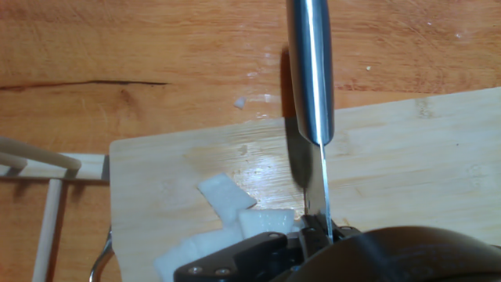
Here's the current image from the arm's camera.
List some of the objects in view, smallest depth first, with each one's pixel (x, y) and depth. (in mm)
1. white vegetable piece: [253, 222]; 235 mm
2. white vegetable piece: [196, 247]; 241 mm
3. white vegetable piece: [225, 197]; 254 mm
4. wooden cutting board: [431, 161]; 257 mm
5. wooden rack: [18, 159]; 262 mm
6. metal wire utensil: [107, 252]; 268 mm

